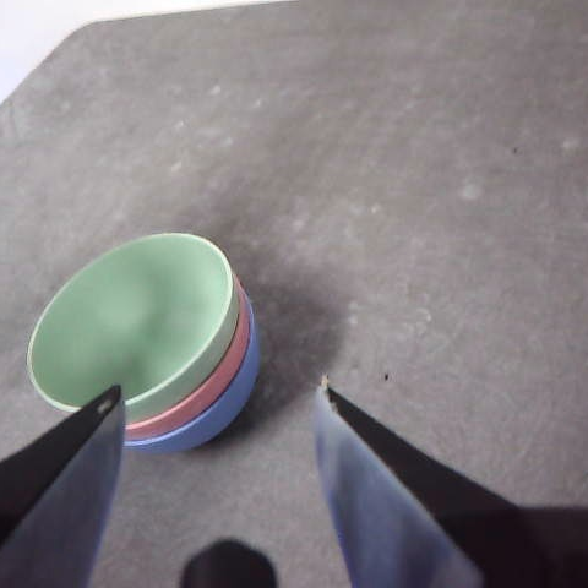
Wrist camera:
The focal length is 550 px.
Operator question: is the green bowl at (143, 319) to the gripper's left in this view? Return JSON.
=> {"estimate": true}
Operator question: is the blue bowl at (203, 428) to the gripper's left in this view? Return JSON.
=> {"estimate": true}
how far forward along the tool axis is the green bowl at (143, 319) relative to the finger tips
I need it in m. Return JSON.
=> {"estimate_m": 0.292}
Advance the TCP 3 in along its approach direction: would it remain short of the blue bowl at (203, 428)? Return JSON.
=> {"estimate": true}
